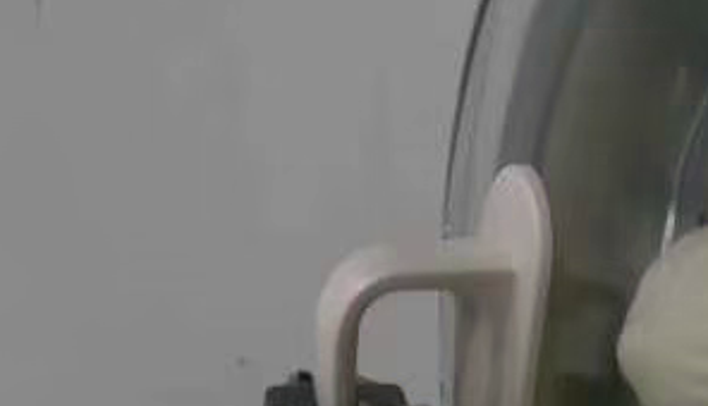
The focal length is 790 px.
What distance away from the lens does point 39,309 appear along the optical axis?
1.604 ft

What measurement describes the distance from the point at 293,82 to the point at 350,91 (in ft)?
0.121

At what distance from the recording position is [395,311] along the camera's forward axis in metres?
0.525

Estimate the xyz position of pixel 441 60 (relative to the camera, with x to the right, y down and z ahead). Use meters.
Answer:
(0.054, -0.090, 0.507)

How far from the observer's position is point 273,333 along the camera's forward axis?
513 millimetres

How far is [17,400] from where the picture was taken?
494 millimetres

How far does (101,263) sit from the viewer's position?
492mm

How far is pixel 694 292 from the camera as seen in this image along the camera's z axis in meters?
0.237

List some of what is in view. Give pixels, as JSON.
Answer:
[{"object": "cover", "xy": [642, 72]}]

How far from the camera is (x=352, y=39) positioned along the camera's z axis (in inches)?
19.60

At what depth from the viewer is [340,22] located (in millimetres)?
496

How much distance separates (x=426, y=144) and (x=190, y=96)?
154 mm

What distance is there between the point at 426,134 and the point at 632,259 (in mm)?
222

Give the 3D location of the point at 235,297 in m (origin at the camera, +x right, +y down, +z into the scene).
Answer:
(-0.078, 0.061, 0.507)

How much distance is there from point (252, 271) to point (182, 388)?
9.1cm
